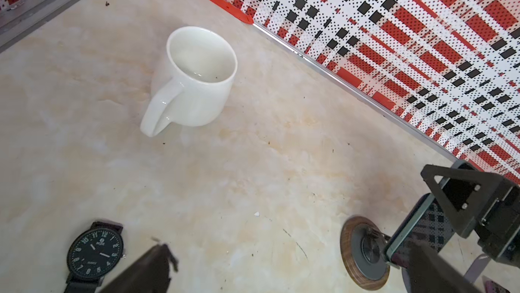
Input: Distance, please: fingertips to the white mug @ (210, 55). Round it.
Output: 28 centimeters
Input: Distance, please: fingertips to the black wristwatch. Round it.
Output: 22 centimeters
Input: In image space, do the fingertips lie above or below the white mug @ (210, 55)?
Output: below
